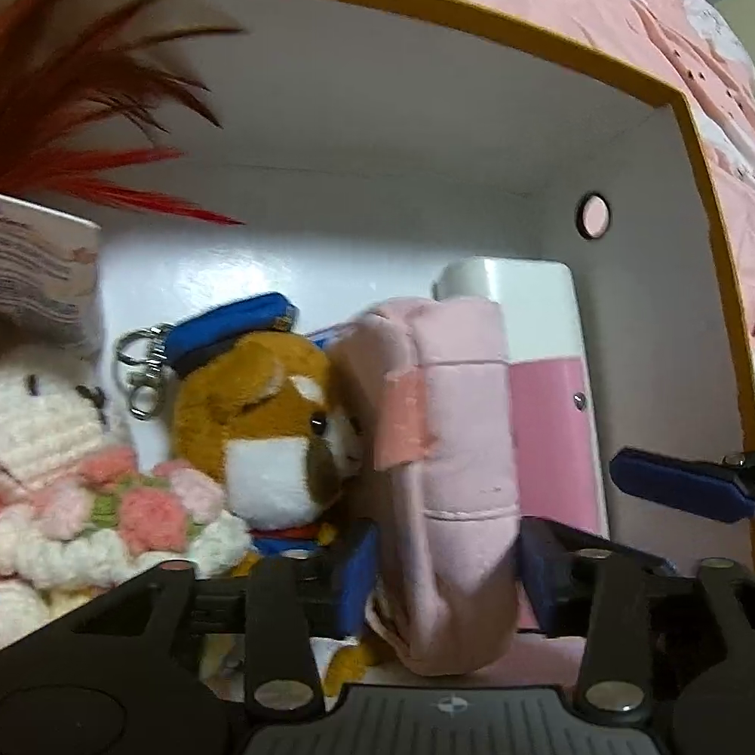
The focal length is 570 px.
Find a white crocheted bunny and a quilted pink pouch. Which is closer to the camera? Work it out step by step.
White crocheted bunny: at (81, 525), depth ≈ 10.9 cm
Quilted pink pouch: at (425, 368), depth ≈ 13.4 cm
Comparison: 10.9 < 13.4
Closer: white crocheted bunny
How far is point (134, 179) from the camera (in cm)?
19.7
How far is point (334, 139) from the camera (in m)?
0.222
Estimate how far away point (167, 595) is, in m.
0.080
